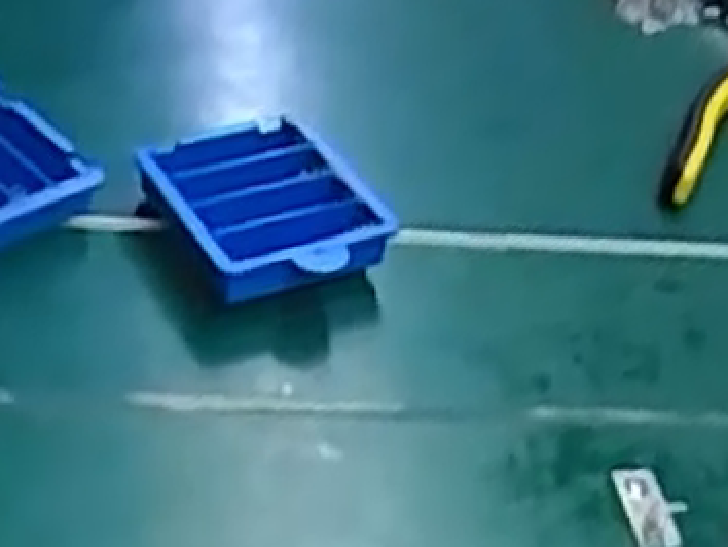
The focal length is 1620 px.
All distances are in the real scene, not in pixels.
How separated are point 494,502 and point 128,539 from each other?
10.7 centimetres

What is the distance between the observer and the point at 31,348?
479mm

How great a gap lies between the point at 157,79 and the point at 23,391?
15.8 centimetres

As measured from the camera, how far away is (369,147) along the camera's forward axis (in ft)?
2.047

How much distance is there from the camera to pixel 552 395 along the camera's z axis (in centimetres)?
50.7

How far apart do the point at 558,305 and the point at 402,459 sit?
0.308ft

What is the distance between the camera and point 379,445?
479 millimetres

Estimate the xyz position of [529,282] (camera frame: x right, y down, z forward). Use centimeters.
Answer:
(5.4, 0.3, 54.5)

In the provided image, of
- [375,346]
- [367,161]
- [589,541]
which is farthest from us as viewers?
[367,161]

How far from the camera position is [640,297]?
0.549 meters

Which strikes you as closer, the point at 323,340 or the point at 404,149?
the point at 323,340

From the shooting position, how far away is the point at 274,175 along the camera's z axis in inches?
20.64

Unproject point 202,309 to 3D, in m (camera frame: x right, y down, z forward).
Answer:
(-0.050, 0.011, 0.504)

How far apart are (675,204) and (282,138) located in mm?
142

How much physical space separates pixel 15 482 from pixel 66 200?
0.346 ft

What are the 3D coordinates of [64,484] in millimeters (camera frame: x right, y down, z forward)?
(-82, 58, 443)

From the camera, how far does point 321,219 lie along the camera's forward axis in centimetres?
51.6

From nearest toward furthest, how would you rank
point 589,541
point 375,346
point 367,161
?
point 589,541 → point 375,346 → point 367,161

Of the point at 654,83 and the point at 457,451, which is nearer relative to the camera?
the point at 457,451

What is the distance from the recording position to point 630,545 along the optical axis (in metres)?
0.466

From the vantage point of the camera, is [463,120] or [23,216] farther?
[463,120]

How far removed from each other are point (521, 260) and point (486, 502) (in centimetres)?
11.5

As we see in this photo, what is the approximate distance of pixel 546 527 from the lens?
0.465 metres
